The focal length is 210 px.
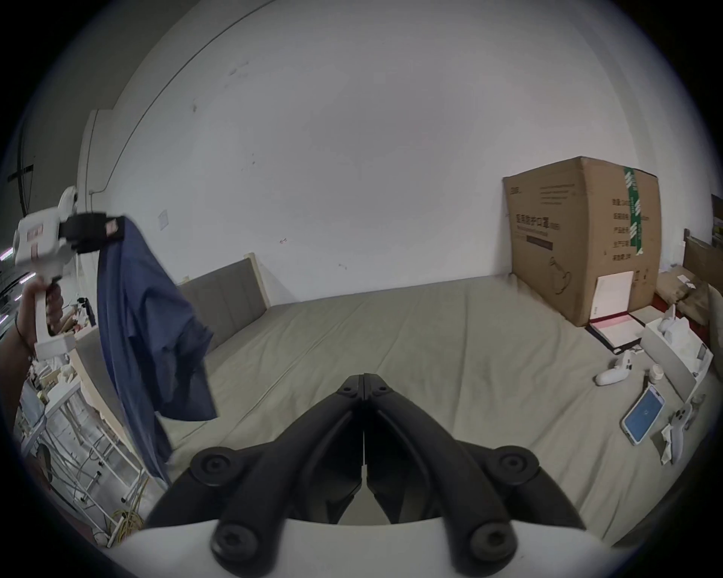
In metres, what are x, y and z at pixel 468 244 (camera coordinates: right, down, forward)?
(0.548, -0.229, 0.997)

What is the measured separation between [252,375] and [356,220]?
0.866 metres

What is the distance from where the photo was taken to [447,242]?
101.7cm

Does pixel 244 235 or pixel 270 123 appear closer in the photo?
pixel 270 123

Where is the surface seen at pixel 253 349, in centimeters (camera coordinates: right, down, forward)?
(-44.9, 25.2, 79.5)

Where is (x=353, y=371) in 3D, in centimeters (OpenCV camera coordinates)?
(-2.3, 22.5, 55.9)

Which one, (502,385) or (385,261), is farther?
(385,261)

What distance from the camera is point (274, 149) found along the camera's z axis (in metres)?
1.025

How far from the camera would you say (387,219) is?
41.26 inches

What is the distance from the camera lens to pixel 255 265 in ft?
4.231

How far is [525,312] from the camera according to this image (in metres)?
0.597

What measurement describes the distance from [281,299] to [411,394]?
3.754 ft

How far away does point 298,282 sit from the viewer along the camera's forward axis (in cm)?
128.5

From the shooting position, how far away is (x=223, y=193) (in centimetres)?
119.0

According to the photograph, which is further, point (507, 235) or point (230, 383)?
point (507, 235)

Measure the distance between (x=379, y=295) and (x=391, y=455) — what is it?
1029 mm

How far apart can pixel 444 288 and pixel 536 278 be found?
0.441 meters

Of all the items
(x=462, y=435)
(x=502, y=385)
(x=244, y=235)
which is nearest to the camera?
(x=462, y=435)

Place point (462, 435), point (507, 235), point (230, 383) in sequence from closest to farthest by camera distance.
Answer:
point (462, 435) → point (230, 383) → point (507, 235)

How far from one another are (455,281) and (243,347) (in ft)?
3.524

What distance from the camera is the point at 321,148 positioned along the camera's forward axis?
97.9 centimetres

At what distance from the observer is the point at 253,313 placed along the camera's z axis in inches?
47.47

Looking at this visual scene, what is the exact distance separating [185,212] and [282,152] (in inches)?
42.19
